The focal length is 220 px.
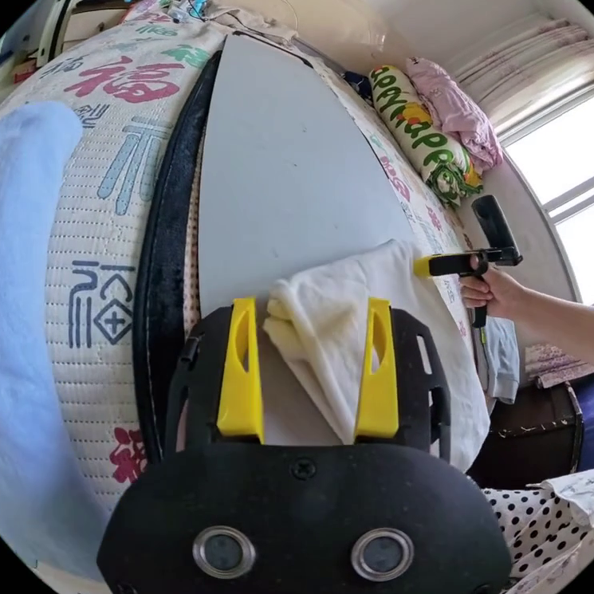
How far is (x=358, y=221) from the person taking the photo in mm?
515

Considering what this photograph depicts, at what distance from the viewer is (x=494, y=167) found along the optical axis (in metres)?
1.45

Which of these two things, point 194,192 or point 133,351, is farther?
point 194,192

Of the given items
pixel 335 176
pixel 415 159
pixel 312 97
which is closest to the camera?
pixel 335 176

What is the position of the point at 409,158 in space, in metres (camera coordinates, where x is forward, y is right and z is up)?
(1.489, 0.913, 1.146)

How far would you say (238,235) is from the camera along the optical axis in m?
0.31

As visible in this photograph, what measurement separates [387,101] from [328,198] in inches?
80.93

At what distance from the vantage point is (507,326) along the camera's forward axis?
35.17 inches

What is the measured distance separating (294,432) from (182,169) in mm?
417

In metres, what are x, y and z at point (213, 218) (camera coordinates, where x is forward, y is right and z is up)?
(0.298, -0.121, 0.112)

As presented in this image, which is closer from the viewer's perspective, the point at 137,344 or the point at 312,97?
the point at 137,344

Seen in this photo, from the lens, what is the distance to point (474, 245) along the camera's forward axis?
1.76m

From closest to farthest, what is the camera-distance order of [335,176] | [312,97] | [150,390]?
[150,390], [335,176], [312,97]

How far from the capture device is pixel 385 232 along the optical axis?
1.907ft

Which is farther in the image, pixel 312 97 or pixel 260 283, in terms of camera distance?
pixel 312 97

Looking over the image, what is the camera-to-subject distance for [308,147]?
0.52 meters

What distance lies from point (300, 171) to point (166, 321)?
1.357 feet

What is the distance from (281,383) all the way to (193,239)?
22.0 centimetres

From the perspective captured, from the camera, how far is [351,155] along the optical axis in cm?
66.4

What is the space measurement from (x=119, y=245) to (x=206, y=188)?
154 millimetres

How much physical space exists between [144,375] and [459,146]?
2202mm

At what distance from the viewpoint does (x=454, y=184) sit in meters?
1.52

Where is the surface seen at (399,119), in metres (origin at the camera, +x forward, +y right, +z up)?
(1.446, 0.864, 1.548)
